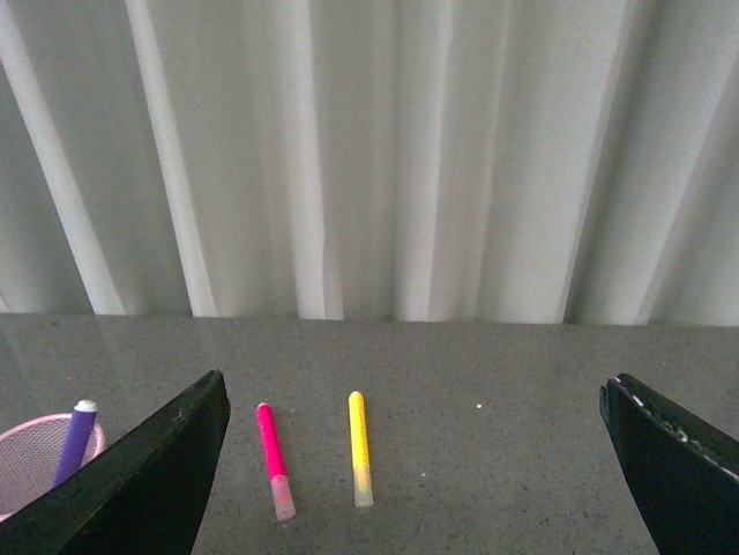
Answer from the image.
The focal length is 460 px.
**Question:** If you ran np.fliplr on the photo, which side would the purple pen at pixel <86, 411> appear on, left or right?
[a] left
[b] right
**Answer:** [b]

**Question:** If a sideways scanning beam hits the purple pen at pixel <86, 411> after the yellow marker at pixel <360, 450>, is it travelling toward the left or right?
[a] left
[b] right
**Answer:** [a]

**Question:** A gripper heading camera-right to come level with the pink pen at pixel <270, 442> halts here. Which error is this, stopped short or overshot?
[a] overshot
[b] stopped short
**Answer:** [a]

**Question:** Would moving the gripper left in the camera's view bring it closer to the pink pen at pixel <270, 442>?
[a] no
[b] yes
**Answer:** [b]

